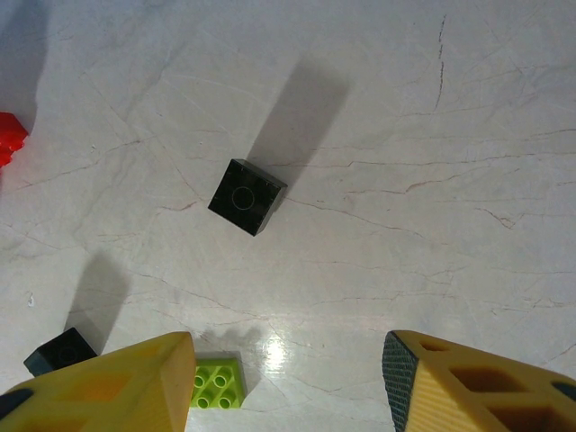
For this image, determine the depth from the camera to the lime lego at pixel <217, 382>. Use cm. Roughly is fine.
23 centimetres.
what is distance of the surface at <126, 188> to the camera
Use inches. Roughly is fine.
9 inches.
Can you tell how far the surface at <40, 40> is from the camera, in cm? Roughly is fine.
23 centimetres.
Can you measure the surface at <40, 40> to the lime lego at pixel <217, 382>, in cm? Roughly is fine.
26 centimetres.
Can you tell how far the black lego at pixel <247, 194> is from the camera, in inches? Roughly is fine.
8 inches.
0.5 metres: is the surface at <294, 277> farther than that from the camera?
Nope.
